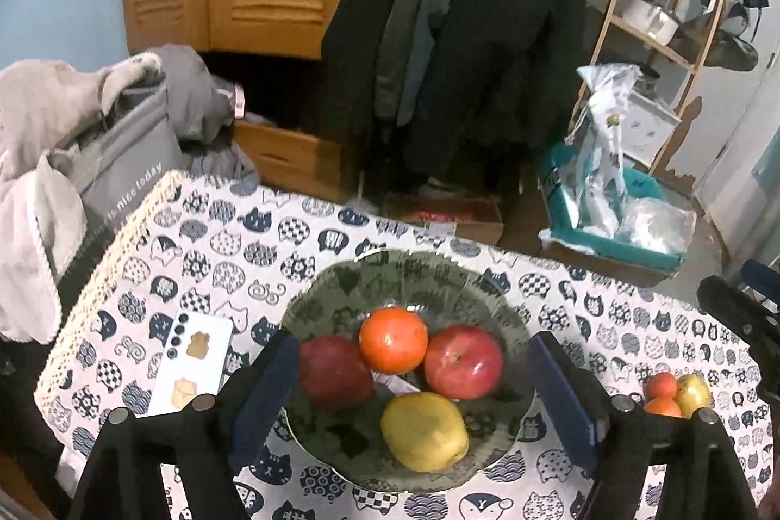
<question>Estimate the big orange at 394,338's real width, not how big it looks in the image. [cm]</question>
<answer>6.3 cm</answer>
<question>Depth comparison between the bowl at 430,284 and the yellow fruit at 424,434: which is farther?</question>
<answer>the bowl</answer>
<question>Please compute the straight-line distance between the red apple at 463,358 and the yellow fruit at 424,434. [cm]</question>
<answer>7.5 cm</answer>
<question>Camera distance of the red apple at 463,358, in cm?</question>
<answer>27.6 cm</answer>
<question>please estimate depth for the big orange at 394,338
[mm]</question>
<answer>290 mm</answer>
